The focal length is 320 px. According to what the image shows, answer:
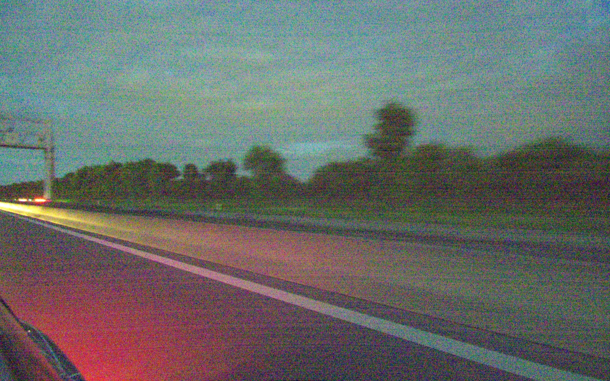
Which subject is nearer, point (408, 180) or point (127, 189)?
point (408, 180)

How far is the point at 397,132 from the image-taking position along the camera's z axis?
2906 centimetres

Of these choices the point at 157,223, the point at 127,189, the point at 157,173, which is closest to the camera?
the point at 157,223

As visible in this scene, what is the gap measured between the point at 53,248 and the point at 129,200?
72.4 meters

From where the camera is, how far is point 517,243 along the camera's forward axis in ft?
19.0

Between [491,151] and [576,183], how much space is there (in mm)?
5524

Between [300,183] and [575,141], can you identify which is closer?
[575,141]

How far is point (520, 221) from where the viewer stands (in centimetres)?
1986

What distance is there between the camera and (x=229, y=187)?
48789 millimetres

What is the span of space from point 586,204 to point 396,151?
46.4 feet

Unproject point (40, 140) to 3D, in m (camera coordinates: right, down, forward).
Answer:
(-21.90, -3.99, 26.70)

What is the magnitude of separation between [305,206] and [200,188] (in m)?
23.9

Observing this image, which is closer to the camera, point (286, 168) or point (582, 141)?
point (582, 141)

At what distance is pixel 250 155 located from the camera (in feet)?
136

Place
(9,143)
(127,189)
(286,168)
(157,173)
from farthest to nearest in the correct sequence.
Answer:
(127,189), (157,173), (286,168), (9,143)

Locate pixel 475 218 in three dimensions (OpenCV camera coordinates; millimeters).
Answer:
(11994, 1969, 21759)

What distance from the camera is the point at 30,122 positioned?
2610cm

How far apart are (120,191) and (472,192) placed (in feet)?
252

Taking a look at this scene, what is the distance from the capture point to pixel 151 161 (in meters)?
70.8

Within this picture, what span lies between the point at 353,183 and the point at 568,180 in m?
16.9

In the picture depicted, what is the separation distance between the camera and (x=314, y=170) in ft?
119

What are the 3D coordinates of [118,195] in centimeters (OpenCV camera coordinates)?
(-4551, 134, 7922)

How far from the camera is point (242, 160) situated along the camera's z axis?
4433 cm
